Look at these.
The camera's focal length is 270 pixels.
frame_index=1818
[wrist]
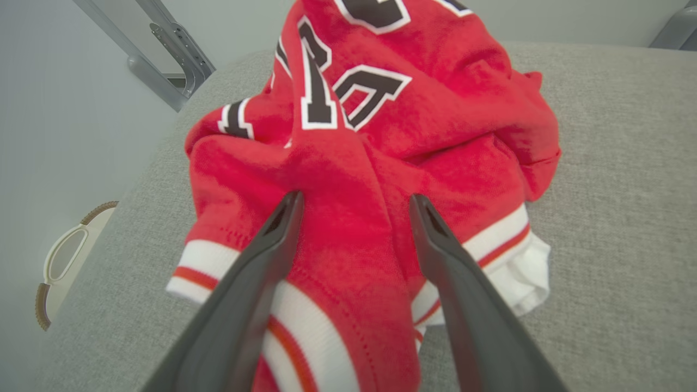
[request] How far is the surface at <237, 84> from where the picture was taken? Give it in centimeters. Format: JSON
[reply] {"result_cm": 21.5}
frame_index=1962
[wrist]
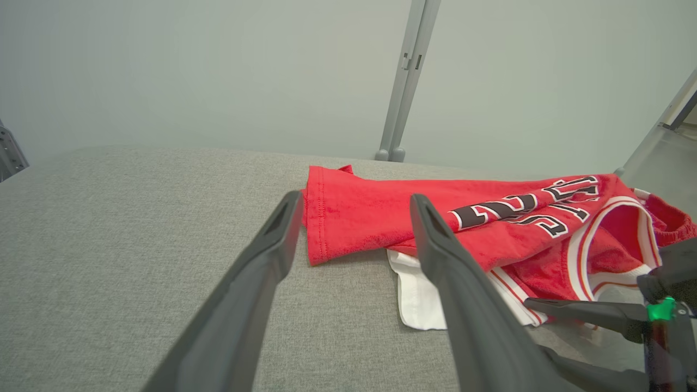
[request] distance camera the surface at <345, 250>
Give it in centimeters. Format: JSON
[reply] {"result_cm": 23.1}
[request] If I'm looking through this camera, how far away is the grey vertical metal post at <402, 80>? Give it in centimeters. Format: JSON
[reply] {"result_cm": 65.5}
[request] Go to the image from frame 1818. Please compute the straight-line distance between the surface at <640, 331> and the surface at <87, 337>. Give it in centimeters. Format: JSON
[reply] {"result_cm": 26.8}
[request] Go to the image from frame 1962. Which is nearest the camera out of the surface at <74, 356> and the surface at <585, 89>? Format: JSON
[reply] {"result": "surface at <74, 356>"}
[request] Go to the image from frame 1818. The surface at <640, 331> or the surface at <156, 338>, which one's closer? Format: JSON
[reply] {"result": "surface at <640, 331>"}
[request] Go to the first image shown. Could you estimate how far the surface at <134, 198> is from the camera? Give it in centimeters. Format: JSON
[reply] {"result_cm": 18.5}
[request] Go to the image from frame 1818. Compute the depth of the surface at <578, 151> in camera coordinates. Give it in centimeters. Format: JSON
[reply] {"result_cm": 12.6}
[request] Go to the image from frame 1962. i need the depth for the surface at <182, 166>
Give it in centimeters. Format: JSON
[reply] {"result_cm": 34.1}
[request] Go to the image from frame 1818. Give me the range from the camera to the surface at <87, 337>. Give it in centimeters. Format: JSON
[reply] {"result_cm": 14.5}
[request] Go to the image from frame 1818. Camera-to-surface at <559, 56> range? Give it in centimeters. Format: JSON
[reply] {"result_cm": 16.1}
